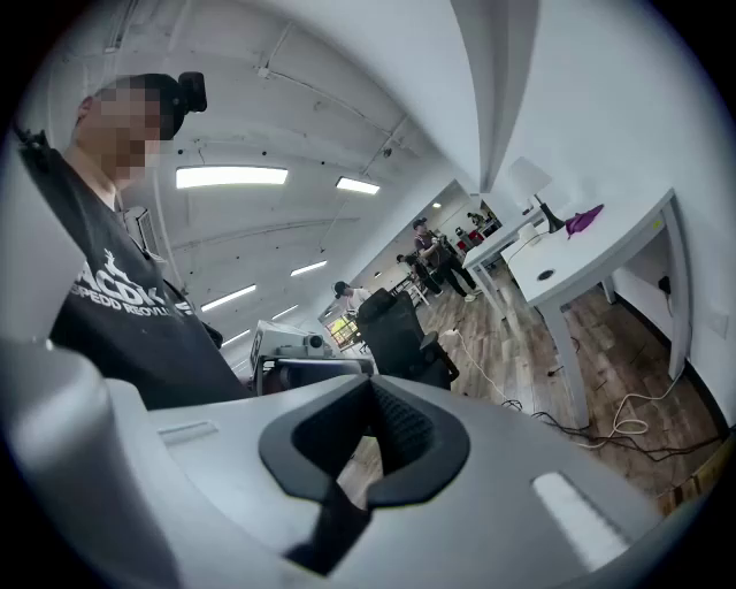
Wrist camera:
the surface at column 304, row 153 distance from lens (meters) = 2.1
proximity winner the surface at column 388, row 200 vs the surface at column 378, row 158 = surface at column 378, row 158
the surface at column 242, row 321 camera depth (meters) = 5.1
